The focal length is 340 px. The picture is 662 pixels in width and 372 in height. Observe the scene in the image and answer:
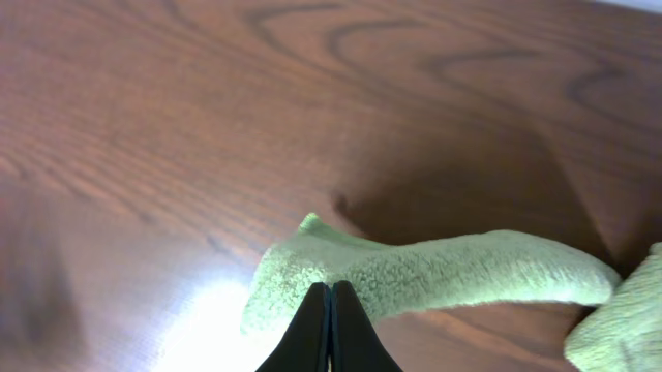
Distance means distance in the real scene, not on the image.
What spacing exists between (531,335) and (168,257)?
0.36 metres

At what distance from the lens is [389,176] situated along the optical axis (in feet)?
1.08

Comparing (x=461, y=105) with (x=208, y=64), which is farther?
(x=208, y=64)

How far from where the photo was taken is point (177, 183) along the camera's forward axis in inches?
14.04

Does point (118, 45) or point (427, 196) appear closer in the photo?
point (427, 196)

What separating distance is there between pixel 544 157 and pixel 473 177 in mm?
67

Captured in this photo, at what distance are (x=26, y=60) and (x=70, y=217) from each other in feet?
0.67

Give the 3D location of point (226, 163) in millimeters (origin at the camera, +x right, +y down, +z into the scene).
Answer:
(-107, -22, 352)

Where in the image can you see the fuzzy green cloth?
(445, 274)

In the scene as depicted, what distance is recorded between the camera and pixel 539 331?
0.29 metres

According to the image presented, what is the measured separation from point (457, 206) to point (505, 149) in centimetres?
7.1

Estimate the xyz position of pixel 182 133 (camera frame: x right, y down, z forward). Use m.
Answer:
(-0.157, -0.055, 0.362)

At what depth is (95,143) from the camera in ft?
1.23

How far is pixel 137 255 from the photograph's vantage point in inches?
13.93

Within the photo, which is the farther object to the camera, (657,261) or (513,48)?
(513,48)

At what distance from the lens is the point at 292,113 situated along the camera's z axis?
34.8 cm

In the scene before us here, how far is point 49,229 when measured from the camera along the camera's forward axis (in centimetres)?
37.1

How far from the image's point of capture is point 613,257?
0.964ft
